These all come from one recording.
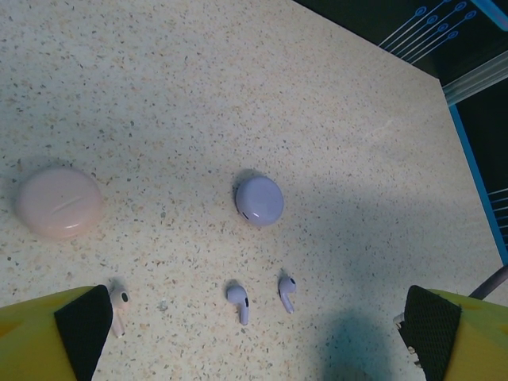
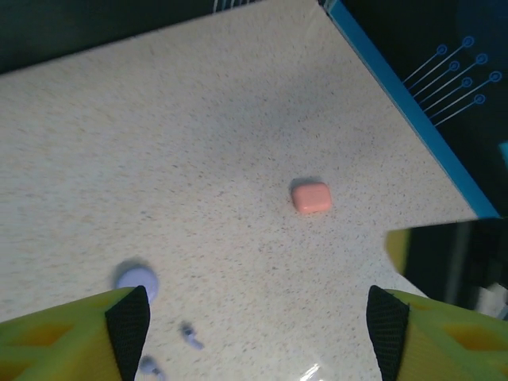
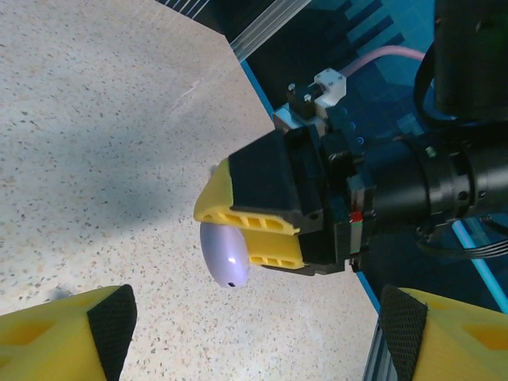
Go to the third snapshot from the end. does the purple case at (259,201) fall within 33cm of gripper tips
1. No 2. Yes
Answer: 2.
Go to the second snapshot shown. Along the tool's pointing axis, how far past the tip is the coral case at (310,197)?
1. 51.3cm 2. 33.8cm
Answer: 2.
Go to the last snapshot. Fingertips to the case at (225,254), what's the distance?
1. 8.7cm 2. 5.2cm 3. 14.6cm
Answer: 1.
